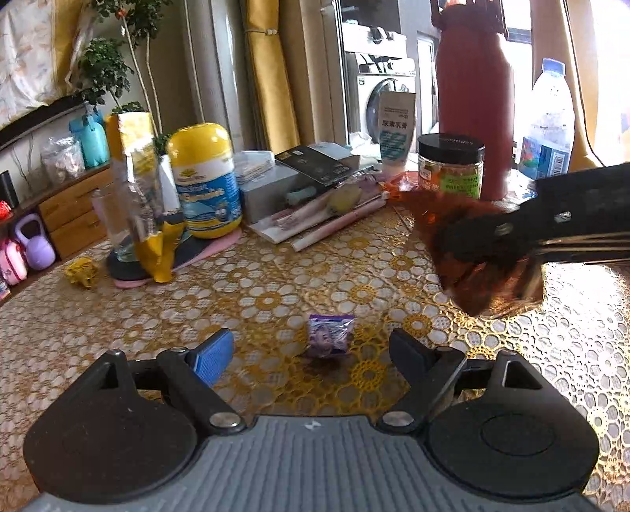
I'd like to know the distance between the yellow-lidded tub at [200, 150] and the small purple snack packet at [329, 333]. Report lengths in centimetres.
18.6 cm
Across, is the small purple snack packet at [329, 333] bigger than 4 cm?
no
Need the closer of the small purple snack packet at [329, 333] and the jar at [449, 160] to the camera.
the small purple snack packet
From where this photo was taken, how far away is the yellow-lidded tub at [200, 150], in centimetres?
23.0 cm
